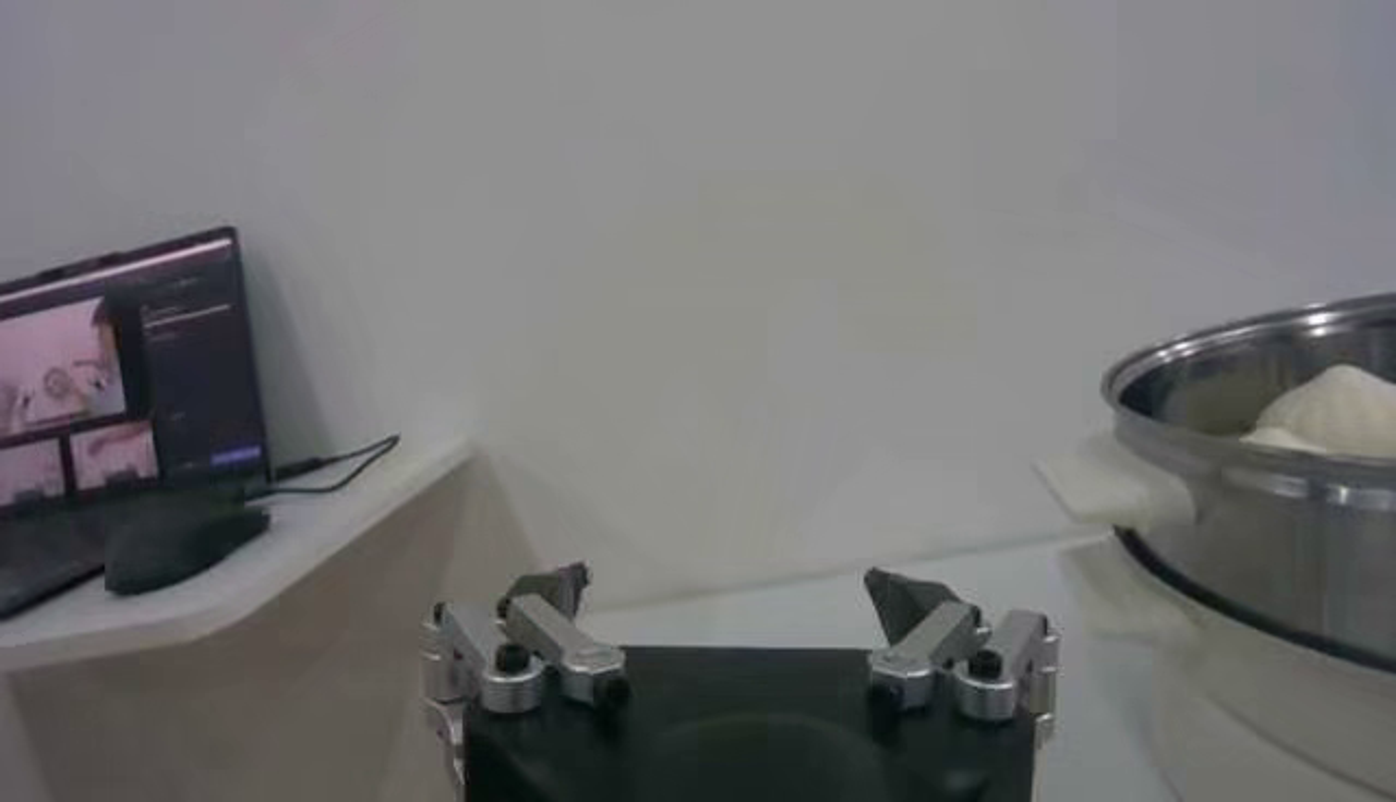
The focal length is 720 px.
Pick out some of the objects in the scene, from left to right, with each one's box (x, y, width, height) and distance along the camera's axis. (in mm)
- black laptop: [0, 229, 270, 388]; 683 mm
- black computer mouse: [105, 503, 165, 92]; 441 mm
- metal steamer pot: [1038, 294, 358, 377]; 251 mm
- white steamed bun: [1245, 364, 151, 94]; 356 mm

